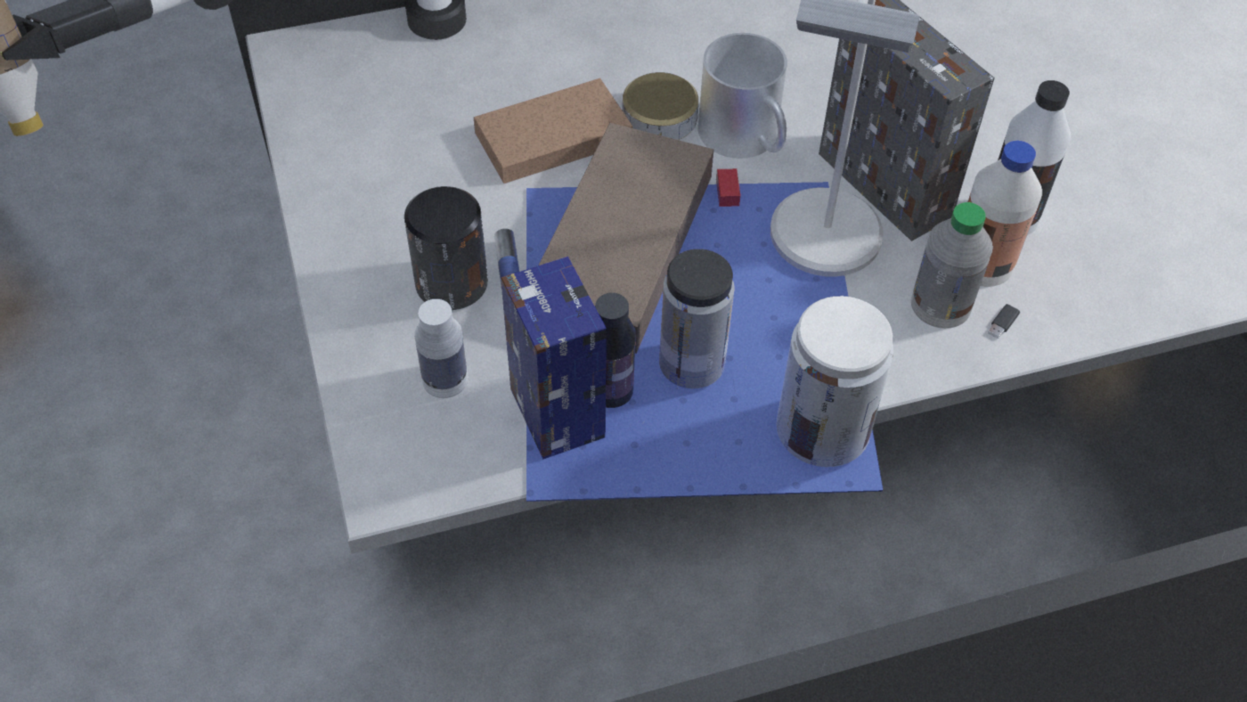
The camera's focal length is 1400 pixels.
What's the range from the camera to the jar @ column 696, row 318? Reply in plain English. The picture puts the jar @ column 696, row 318 at a depth of 1.25 metres.
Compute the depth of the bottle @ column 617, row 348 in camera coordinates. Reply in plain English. The bottle @ column 617, row 348 is at a depth of 1.26 metres.
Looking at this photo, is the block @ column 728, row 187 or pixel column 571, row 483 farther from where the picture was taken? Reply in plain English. Of the block @ column 728, row 187 and pixel column 571, row 483, the more remote from the camera is the block @ column 728, row 187.
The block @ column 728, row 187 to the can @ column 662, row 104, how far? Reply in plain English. Straight-line distance, the block @ column 728, row 187 to the can @ column 662, row 104: 0.13 metres.
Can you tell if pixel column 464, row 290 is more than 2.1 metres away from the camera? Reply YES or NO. NO.
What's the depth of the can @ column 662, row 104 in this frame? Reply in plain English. The estimated depth of the can @ column 662, row 104 from the camera is 1.54 metres.
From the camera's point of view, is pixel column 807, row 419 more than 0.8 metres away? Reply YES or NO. YES.
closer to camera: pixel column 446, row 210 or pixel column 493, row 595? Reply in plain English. Looking at pixel column 446, row 210 and pixel column 493, row 595, the camera sits closer to pixel column 446, row 210.
